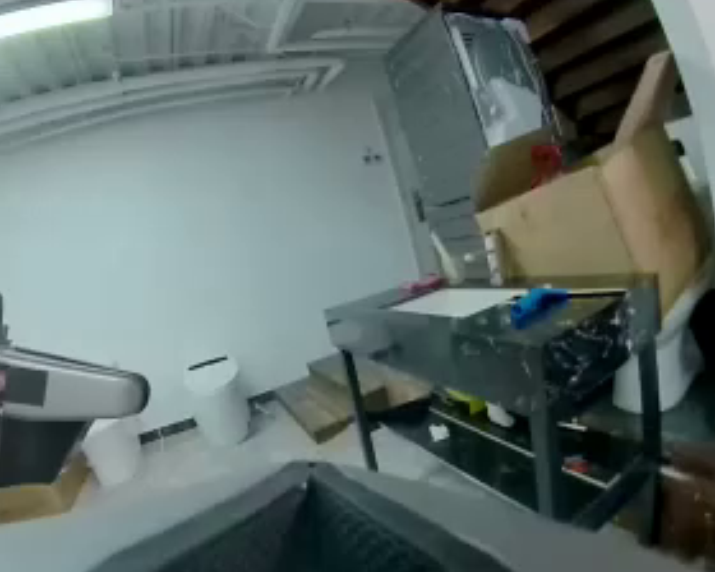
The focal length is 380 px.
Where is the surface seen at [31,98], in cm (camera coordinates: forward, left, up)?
(184.7, 212.7, 126.3)

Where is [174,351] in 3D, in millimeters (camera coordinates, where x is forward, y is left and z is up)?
(2617, 1342, -493)

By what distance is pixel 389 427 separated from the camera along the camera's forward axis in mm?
1465

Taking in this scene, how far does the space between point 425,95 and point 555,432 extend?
1541 mm

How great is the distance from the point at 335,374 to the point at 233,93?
7.657 ft

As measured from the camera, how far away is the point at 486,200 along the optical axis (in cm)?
135.4

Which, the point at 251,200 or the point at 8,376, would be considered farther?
the point at 251,200

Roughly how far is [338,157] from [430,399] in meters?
2.400

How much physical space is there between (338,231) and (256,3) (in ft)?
6.143

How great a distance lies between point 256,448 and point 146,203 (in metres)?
1.921

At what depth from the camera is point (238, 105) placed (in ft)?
9.505

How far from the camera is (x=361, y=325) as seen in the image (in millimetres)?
1237

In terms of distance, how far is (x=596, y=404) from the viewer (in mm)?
1233

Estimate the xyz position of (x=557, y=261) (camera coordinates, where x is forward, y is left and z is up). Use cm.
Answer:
(108.8, -59.3, 6.9)

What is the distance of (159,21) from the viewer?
2.036 meters

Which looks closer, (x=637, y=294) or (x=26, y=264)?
(x=637, y=294)

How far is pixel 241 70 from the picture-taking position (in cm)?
247.7

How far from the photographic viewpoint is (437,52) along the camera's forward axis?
152.7 cm

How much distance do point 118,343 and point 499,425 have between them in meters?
2.491

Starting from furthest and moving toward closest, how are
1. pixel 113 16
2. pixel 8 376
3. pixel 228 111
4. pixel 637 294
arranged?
pixel 228 111, pixel 113 16, pixel 637 294, pixel 8 376

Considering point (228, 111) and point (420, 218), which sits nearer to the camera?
point (228, 111)

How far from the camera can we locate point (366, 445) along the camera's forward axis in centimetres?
151.7

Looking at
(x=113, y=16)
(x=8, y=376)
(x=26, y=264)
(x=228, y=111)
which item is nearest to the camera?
(x=8, y=376)
